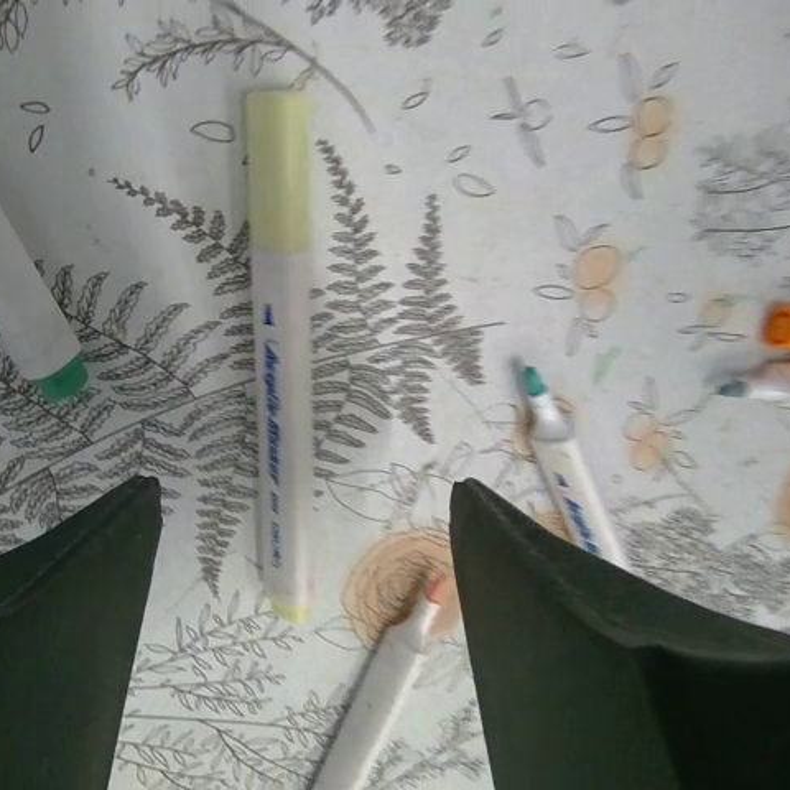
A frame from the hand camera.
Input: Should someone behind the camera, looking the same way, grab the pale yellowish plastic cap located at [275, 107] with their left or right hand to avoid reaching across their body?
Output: Left.
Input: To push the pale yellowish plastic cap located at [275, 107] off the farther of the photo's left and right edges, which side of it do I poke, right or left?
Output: Left.
